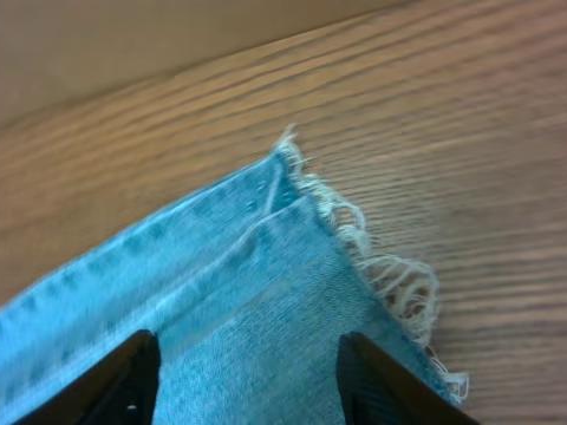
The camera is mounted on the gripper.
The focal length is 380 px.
- the depth at point (109, 57) (inches)? Answer in JSON.
- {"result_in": 8.1}
- Is the separation between point (10, 161) and the camera under 4.1 inches? Answer in JSON.
- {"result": false}
- Tell me the distance from the camera to point (377, 168). (in inches) Answer in JSON.
- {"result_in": 7.6}
- Quick sanity check: point (284, 161) more than 10 inches out from the camera? Answer in JSON.
- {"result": false}
- Would you say point (546, 123) or point (151, 355) is farther from the camera? Answer in JSON.
- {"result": "point (546, 123)"}
